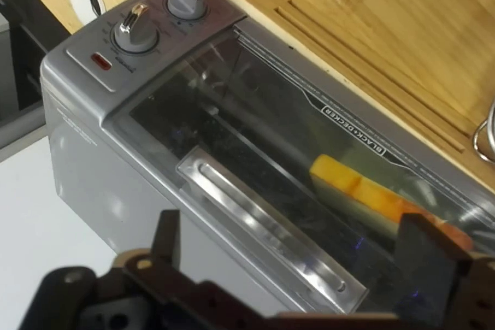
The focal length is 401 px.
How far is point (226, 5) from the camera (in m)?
0.368
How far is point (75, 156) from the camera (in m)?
0.367
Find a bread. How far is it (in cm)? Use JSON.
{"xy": [361, 193], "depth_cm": 30.6}
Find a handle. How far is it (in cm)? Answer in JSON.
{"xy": [270, 229], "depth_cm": 22.6}
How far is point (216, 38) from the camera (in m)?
0.345
